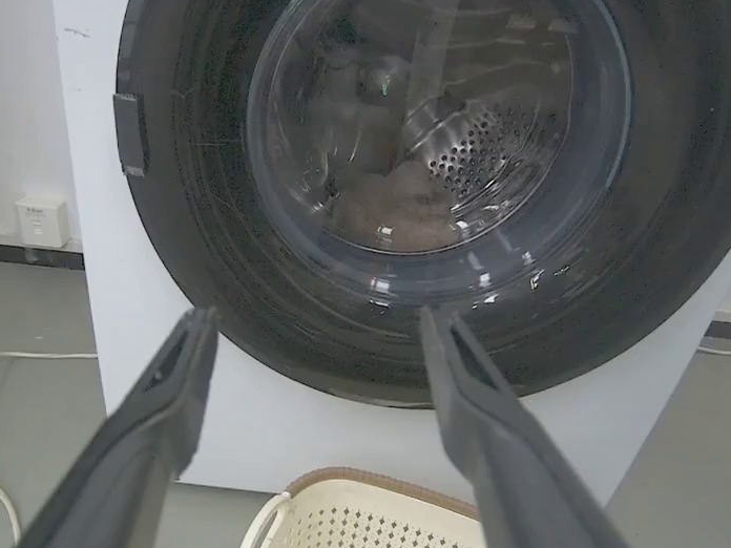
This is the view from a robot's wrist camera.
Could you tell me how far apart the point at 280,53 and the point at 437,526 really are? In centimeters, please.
47.6 centimeters
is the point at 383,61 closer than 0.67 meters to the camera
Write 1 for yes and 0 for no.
1
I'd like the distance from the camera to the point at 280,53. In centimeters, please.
41.7 centimeters
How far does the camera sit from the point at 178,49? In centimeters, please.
37.5 centimeters
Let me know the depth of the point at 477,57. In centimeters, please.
43.4 centimeters
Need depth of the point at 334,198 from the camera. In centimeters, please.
49.9 centimeters
